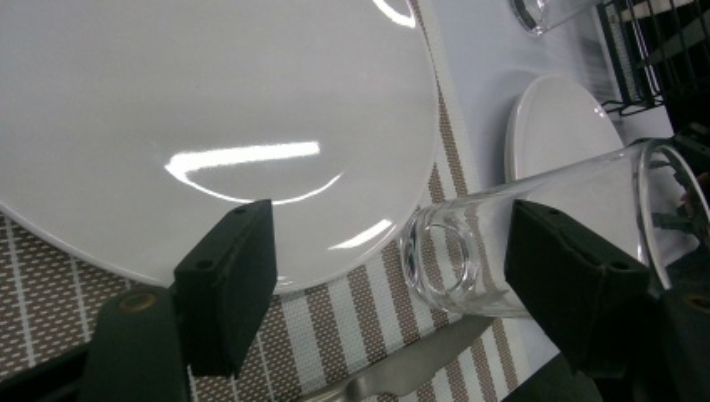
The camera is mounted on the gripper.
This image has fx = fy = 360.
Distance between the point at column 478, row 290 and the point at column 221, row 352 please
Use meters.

Approximately 0.113 m

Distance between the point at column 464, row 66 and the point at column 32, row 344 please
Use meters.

Approximately 0.268 m

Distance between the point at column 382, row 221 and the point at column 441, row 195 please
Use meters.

Approximately 0.065 m

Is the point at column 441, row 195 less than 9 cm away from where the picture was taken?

No

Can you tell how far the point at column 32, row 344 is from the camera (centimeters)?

Approximately 10.4 cm

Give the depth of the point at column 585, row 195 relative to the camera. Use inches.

Approximately 4.5 in

